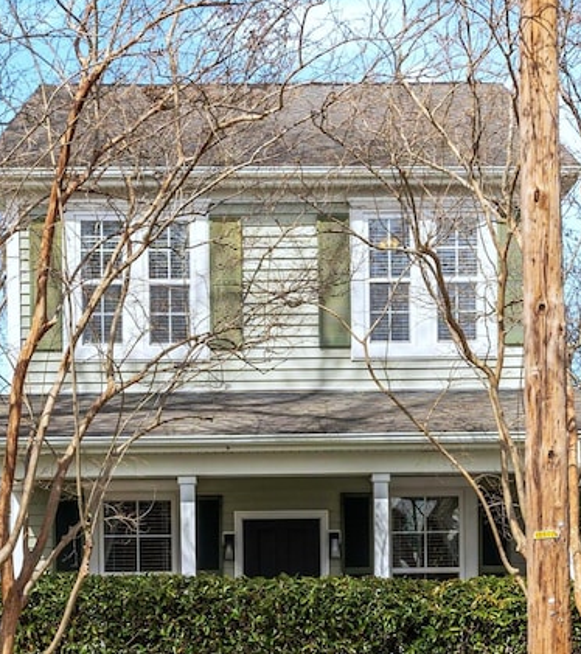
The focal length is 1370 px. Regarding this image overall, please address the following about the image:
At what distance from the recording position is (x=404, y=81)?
36.4ft

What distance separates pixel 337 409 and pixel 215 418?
156 centimetres

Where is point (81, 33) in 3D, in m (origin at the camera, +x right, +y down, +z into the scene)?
(-1.53, -2.14, 10.16)

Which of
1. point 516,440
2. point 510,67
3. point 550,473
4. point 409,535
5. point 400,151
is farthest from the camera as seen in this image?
point 409,535

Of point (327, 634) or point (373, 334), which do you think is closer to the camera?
point (327, 634)

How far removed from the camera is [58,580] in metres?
13.1

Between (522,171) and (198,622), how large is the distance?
6226 millimetres

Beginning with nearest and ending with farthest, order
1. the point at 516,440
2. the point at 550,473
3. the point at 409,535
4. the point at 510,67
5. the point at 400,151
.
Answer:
1. the point at 550,473
2. the point at 510,67
3. the point at 400,151
4. the point at 516,440
5. the point at 409,535

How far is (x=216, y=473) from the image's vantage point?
16091 mm

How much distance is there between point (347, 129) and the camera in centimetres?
1256

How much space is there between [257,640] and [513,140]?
17.0 ft

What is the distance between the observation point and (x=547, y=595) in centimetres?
796

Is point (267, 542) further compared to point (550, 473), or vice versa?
point (267, 542)

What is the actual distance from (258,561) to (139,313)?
3731mm

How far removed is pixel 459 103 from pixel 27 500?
23.2 ft

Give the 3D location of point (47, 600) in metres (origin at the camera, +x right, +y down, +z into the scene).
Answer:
(-2.33, 2.62, 13.01)

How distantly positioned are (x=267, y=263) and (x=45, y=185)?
4781 millimetres

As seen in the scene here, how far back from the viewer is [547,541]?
7986 millimetres

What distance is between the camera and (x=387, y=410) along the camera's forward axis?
1665cm

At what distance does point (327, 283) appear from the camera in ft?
53.1

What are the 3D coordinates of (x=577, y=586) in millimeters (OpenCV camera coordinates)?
(2164, 1957, 10219)

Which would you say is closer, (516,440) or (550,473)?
(550,473)

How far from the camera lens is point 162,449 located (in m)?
15.9
